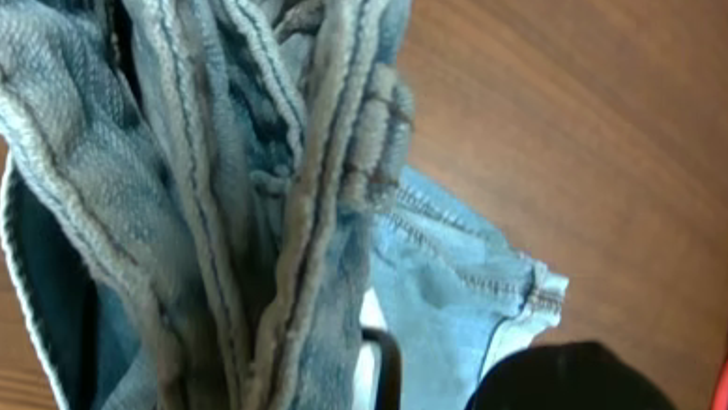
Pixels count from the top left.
Prompt: Which is nearest the camera out of the surface at column 566, row 51 and the surface at column 599, row 354?
Response: The surface at column 599, row 354.

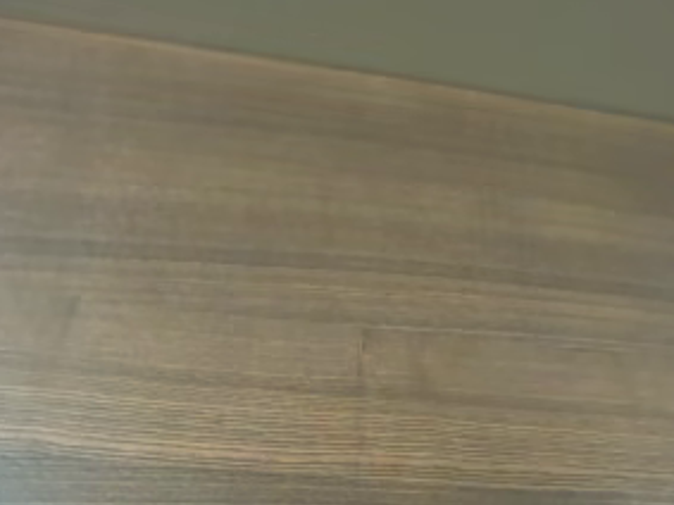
Prompt: Which is nearest the camera out of the surface at column 272, row 496 and the surface at column 334, row 279?
Response: The surface at column 272, row 496.

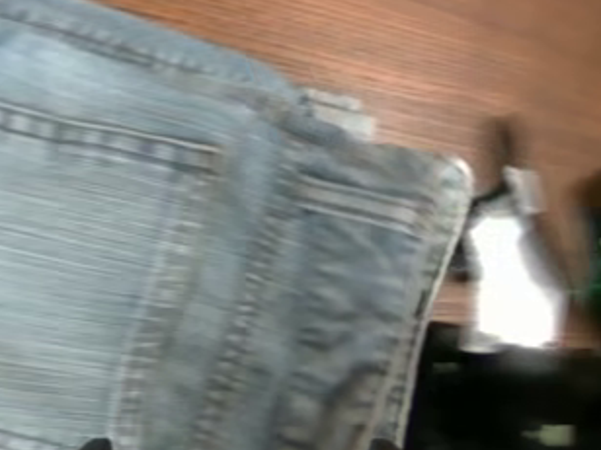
Prompt: Which is nearest the camera out of the surface at column 539, row 80 and the surface at column 43, row 73?
Response: The surface at column 43, row 73.

